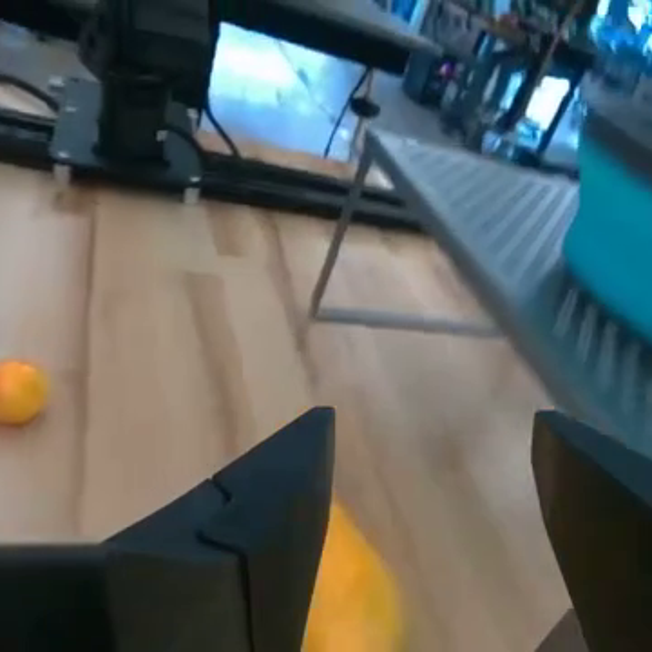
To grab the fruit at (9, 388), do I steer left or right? Should be left.
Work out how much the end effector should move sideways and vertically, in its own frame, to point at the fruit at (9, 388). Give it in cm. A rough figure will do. The gripper should go 20 cm to the left and 7 cm down.
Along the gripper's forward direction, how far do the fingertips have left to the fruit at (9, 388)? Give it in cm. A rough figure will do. Roughly 16 cm.
